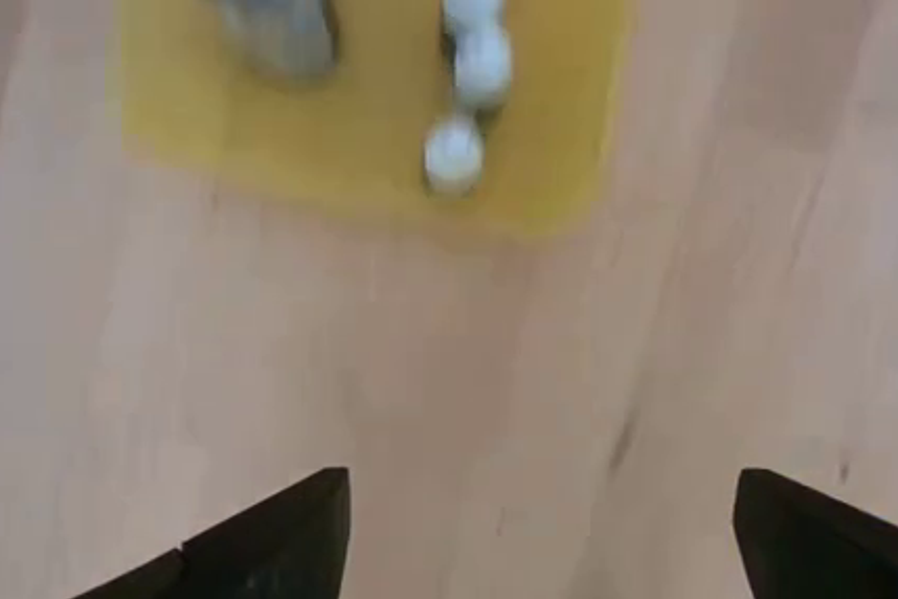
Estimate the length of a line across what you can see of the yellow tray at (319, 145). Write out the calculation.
Physical span ≈ 16.3 cm
Opposite edges: (124, 117), (608, 117)
Apparent span = 608 − 124 = 484 px
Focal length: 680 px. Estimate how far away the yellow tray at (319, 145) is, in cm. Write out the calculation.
Distance = focal length × physical span ÷ apparent span = 680 × 16.3 ÷ 484 = 22.9 cm
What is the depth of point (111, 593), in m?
0.065
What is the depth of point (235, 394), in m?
0.233
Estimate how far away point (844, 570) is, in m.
0.074
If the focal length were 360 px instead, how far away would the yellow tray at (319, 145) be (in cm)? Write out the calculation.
Distance = focal length × physical span ÷ apparent span = 360 × 16.3 ÷ 484 = 12.1 cm
